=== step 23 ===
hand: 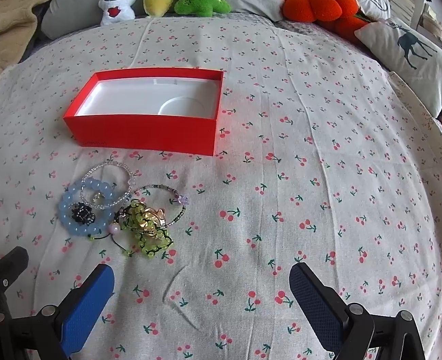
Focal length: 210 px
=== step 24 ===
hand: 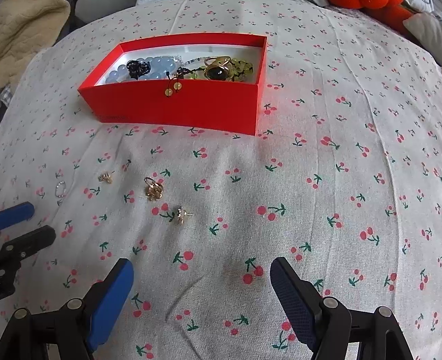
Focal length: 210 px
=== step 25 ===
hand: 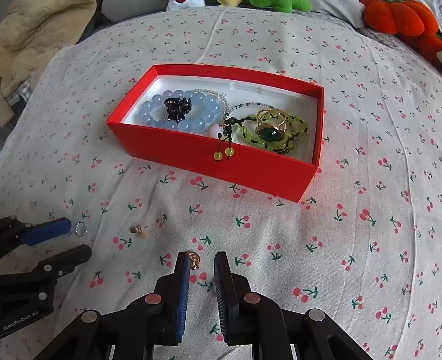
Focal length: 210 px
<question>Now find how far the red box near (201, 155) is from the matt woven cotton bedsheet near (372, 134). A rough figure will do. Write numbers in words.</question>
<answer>twenty centimetres</answer>
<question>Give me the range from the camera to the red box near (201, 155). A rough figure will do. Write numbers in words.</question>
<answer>sixteen centimetres</answer>
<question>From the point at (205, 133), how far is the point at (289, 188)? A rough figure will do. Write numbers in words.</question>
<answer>eight centimetres</answer>
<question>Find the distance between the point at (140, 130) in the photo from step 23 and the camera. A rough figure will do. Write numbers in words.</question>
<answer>twenty centimetres</answer>
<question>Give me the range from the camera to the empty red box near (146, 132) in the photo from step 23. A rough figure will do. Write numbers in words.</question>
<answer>twenty-one centimetres</answer>
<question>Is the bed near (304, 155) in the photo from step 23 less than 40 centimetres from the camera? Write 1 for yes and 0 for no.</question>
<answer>1</answer>
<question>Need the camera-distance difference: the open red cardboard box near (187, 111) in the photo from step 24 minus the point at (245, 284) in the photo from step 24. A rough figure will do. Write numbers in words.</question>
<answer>six centimetres</answer>
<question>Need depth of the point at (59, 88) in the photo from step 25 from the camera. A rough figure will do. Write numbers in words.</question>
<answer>thirty-seven centimetres</answer>
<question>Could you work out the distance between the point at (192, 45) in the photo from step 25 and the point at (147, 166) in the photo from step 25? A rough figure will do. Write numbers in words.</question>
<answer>twenty-five centimetres</answer>
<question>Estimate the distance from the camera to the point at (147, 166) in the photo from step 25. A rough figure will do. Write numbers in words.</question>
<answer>twenty centimetres</answer>
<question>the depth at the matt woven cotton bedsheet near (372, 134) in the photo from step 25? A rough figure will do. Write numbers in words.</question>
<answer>nineteen centimetres</answer>
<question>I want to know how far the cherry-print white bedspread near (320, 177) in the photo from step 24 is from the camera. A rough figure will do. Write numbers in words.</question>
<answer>fifteen centimetres</answer>
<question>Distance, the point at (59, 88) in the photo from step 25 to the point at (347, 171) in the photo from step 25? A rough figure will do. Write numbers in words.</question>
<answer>sixty centimetres</answer>
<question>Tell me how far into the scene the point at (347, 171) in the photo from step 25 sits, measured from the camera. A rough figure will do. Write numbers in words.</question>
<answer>eighteen centimetres</answer>
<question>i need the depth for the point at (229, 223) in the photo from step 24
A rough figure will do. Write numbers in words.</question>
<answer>fourteen centimetres</answer>
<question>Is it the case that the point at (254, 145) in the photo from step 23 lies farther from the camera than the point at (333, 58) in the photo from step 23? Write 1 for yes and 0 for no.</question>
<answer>0</answer>
